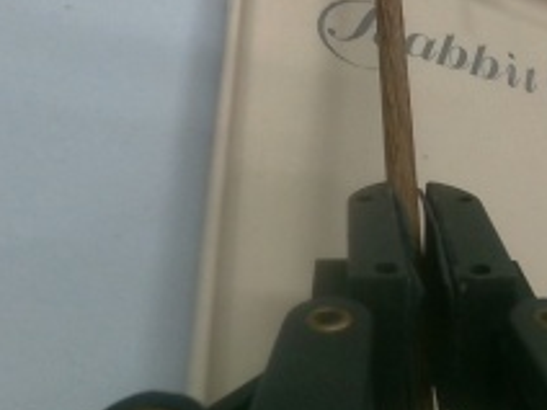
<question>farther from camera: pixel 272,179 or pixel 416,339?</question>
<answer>Pixel 272,179</answer>
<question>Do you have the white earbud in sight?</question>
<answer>No</answer>
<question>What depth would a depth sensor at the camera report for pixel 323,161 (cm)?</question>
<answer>14.9 cm</answer>
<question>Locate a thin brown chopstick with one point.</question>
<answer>393,68</answer>
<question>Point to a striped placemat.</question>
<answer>Not visible</answer>
